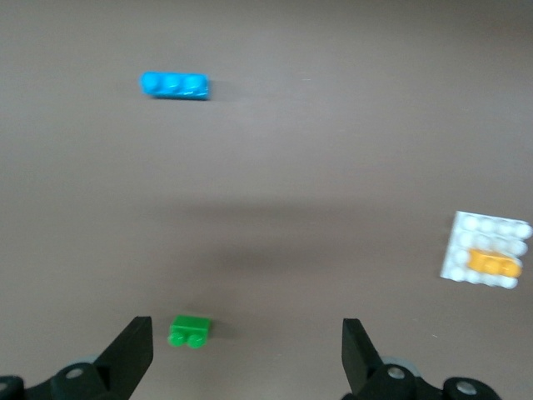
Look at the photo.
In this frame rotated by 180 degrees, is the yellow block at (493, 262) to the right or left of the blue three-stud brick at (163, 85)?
Left.
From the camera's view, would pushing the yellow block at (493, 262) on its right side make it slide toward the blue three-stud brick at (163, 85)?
Yes.
